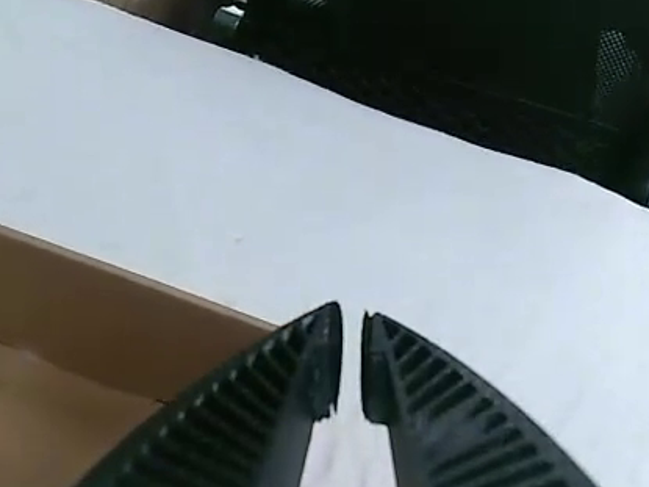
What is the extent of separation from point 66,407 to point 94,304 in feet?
0.13

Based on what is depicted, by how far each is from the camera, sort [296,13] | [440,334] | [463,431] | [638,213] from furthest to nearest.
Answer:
[296,13] → [638,213] → [440,334] → [463,431]

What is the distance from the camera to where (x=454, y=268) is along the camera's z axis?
0.33 metres

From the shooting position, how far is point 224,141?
0.38 meters

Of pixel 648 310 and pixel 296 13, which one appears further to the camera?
pixel 296 13

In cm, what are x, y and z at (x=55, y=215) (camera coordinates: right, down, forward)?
(-11.4, -1.2, 31.4)

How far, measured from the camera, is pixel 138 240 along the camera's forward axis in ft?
1.02

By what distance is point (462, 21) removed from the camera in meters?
0.56

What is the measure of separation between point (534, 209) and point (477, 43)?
9.15 inches

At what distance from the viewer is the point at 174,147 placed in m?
0.37

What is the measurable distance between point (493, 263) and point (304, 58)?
1.168 ft

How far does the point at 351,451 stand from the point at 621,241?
0.21 meters

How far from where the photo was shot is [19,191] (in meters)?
0.32

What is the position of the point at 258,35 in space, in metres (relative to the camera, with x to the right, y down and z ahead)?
(-0.059, -0.187, 0.637)

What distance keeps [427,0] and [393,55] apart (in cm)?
5.6

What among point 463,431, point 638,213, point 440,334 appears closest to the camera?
point 463,431

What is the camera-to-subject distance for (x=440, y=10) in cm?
56.3

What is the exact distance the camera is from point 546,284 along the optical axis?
335 mm

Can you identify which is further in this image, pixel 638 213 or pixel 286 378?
pixel 638 213

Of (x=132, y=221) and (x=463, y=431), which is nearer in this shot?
(x=463, y=431)

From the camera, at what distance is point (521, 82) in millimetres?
570

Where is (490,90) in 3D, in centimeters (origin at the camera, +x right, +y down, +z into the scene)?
(14.0, -13.0, 58.3)

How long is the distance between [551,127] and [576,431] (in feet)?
1.21
